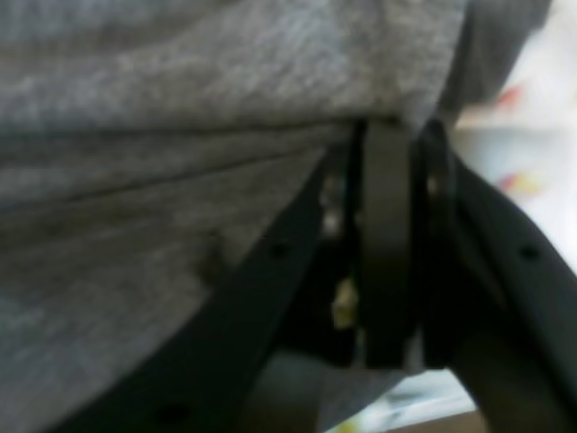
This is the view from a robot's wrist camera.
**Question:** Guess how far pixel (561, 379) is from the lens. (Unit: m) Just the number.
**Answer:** 0.058

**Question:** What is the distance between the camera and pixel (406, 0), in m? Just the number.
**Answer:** 0.109

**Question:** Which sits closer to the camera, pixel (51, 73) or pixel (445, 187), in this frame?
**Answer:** pixel (445, 187)

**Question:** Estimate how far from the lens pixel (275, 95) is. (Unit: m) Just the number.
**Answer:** 0.118

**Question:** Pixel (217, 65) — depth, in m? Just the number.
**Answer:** 0.120

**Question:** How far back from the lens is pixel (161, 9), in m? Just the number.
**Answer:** 0.125

